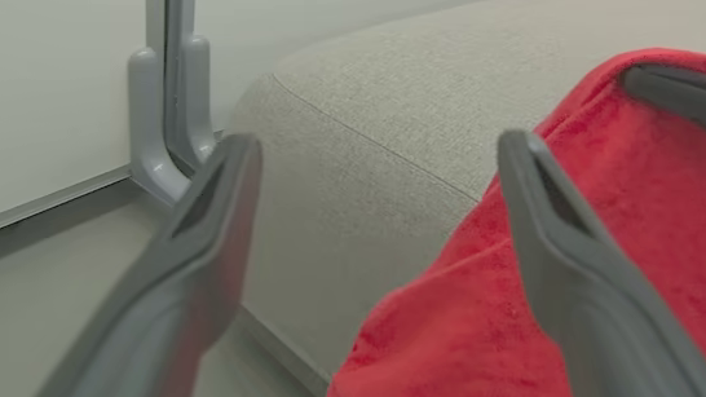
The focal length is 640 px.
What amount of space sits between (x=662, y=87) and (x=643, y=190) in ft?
0.104

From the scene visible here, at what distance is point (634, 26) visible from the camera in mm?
694

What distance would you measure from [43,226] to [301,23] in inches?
18.22

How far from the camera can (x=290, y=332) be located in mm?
590

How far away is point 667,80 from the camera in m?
0.177

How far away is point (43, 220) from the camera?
88.3 cm

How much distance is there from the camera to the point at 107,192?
945 millimetres

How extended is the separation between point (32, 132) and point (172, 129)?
199 mm

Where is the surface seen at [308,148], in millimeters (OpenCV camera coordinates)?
(-35, -41, 514)

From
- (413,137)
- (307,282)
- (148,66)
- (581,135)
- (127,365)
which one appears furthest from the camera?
(148,66)

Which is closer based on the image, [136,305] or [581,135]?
[136,305]

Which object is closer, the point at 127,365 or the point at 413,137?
the point at 127,365

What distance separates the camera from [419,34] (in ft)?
2.036

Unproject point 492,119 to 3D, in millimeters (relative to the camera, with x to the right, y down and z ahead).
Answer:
(109, -61, 482)

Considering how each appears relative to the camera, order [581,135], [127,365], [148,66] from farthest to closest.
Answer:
[148,66] → [581,135] → [127,365]

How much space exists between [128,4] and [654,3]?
68.7 centimetres

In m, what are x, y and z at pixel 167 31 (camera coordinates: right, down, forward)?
(-0.236, -0.214, 0.804)

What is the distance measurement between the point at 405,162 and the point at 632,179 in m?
0.286

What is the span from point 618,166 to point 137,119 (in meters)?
0.746

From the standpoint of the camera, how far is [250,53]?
0.935 m

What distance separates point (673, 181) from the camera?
184mm

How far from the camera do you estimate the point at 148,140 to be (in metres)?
0.862

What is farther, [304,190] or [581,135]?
[304,190]
